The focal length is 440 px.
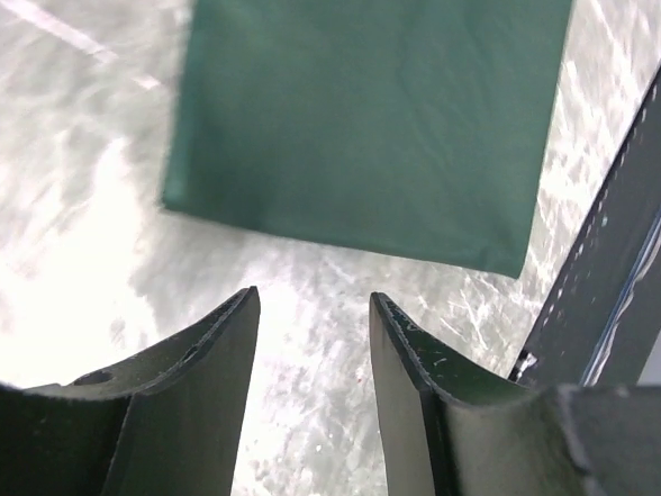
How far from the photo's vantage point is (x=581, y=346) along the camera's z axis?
1.149 ft

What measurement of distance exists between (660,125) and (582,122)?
0.08 meters

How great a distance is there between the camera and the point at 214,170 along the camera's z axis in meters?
0.25

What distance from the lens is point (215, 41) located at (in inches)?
9.55

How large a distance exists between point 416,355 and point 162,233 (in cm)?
19.3

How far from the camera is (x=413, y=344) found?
0.10 m

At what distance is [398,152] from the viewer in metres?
0.28

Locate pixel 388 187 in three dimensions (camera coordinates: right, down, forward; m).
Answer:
(0.036, -0.038, 0.277)

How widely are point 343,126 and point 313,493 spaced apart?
238mm

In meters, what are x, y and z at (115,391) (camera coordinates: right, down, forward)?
(-0.033, 0.022, 0.066)

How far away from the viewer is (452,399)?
6.1 cm

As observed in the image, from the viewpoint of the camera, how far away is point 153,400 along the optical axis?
0.07 m

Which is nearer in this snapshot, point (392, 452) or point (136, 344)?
point (392, 452)

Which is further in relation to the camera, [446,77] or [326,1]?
[446,77]

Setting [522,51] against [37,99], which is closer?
[37,99]

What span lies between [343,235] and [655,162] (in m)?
0.28

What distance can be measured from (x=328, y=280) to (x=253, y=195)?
71 mm

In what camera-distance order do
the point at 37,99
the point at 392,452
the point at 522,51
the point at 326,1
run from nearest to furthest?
the point at 392,452, the point at 37,99, the point at 326,1, the point at 522,51

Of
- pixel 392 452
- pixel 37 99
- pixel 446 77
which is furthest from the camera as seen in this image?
pixel 446 77

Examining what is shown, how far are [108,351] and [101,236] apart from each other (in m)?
0.06

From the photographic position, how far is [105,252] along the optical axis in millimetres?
236

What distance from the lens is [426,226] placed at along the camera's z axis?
28.5cm

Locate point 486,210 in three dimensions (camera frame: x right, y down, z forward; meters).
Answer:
(0.106, -0.025, 0.298)
